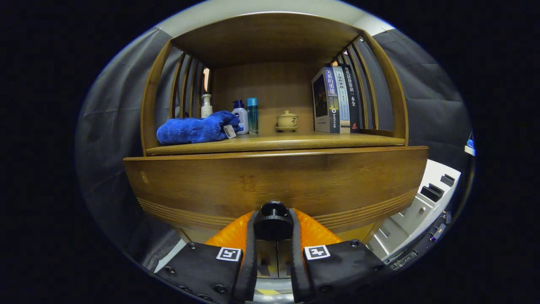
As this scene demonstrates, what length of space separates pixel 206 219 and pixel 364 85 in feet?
1.69

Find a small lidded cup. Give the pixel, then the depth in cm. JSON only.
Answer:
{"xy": [287, 120], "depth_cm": 45.0}

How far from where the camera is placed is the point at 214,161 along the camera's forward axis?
0.15 m

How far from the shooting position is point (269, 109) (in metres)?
0.53

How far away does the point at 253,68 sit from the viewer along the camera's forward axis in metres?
0.47

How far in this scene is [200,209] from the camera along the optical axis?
6.49 inches

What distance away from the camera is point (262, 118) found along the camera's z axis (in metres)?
0.54

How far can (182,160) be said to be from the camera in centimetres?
15.1

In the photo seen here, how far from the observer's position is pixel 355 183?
155mm

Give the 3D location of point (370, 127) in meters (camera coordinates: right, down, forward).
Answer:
(0.276, -0.099, 0.314)

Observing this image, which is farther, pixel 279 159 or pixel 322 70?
pixel 322 70

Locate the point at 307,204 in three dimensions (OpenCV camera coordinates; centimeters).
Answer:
(4.2, 6.7, 16.2)

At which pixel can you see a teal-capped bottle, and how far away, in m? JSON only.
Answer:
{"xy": [252, 115], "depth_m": 0.452}

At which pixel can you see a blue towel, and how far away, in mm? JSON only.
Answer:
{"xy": [196, 128], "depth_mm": 228}

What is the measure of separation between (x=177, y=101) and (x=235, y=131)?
218 millimetres

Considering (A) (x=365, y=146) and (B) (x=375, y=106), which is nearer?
(A) (x=365, y=146)

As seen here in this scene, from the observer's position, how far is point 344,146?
0.19m

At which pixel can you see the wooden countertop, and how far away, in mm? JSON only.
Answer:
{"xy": [295, 141], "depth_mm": 194}

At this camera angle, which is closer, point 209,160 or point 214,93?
point 209,160

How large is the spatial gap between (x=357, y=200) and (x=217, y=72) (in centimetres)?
70.9

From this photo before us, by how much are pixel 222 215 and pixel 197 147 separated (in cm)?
12.9

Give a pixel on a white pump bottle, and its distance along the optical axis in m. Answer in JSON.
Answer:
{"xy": [206, 105], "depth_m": 0.428}
